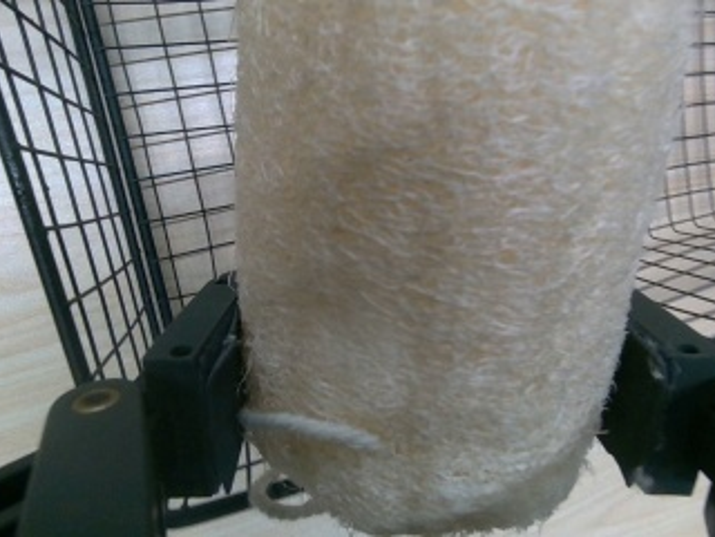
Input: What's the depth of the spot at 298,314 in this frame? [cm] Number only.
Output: 6.3
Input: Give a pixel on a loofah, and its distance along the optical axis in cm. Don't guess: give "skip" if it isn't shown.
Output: 450,258, 5.4 cm
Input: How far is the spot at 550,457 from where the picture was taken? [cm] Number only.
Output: 6.6
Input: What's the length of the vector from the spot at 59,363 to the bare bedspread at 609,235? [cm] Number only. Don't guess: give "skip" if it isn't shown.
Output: skip
